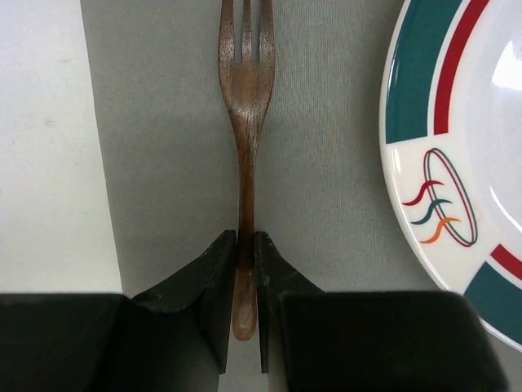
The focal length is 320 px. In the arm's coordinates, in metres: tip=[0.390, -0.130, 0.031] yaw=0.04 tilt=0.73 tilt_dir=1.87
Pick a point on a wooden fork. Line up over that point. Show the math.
Wooden fork: at (245, 90)
Going straight down, the gripper lands at: (251, 234)
Gap right in the image: about -0.001 m
Gap up in the image: about 0.065 m
Image right, in the arm's axes = (cos(yaw), sin(yaw)) = (cos(0.04), sin(0.04)) = (0.999, 0.040)
Image up, in the arm's axes = (-sin(yaw), cos(yaw)) = (-0.040, 0.999)
Move = gap right * image right + gap up * image up = -0.001 * (0.999, 0.040) + 0.065 * (-0.040, 0.999) = (-0.004, 0.065) m
Target = tip + move = (0.390, -0.130) + (-0.004, 0.065) = (0.386, -0.065) m
Length of the move = sqrt((-0.004)^2 + 0.065^2) = 0.065 m
Lined up to begin with (within 0.02 m)? 0.065 >= 0.02, so no
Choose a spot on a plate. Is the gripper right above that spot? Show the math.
Plate: at (457, 163)
Going straight down, the gripper lands at: (251, 234)
Gap right in the image: about 0.085 m
Gap up in the image: about 0.034 m
Image right, in the arm's axes = (cos(yaw), sin(yaw)) = (cos(0.04), sin(0.04)) = (0.999, 0.040)
Image up, in the arm's axes = (-sin(yaw), cos(yaw)) = (-0.040, 0.999)
Move = gap right * image right + gap up * image up = 0.085 * (0.999, 0.040) + 0.034 * (-0.040, 0.999) = (0.084, 0.037) m
Target = tip + move = (0.390, -0.130) + (0.084, 0.037) = (0.474, -0.093) m
Length of the move = sqrt(0.084^2 + 0.037^2) = 0.092 m
Lined up (within 0.02 m)? 0.092 >= 0.02, so no
